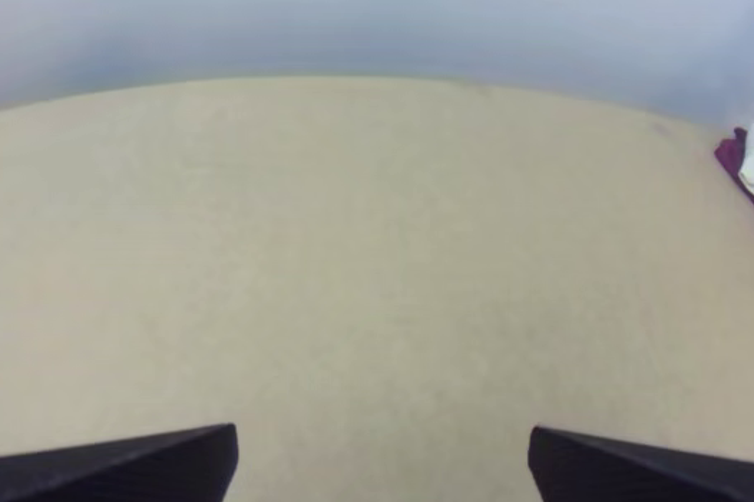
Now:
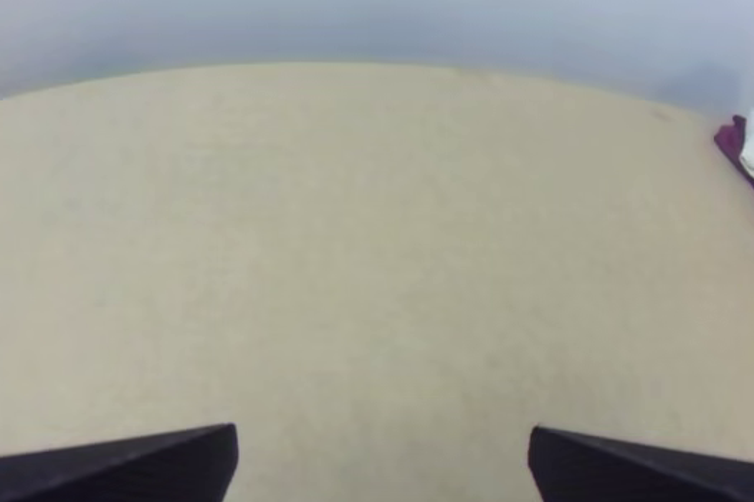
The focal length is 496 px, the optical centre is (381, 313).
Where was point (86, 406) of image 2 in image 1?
[89, 422]
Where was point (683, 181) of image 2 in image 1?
[681, 197]
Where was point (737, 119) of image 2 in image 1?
[739, 132]
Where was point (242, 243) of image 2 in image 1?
[242, 261]
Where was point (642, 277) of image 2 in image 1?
[637, 296]
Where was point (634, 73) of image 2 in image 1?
[635, 85]
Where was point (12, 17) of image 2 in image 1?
[14, 22]
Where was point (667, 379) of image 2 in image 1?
[658, 399]
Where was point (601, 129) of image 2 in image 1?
[600, 144]
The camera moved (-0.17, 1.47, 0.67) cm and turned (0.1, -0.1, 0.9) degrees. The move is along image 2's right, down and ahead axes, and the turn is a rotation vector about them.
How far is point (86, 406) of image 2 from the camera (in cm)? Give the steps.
In image 1: (89, 422)
Lens distortion: too large to triangulate
Estimated depth ≈ 25.7 cm
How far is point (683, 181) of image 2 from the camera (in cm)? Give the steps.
In image 1: (681, 197)
Lens distortion: too large to triangulate
Estimated depth ≈ 52.0 cm
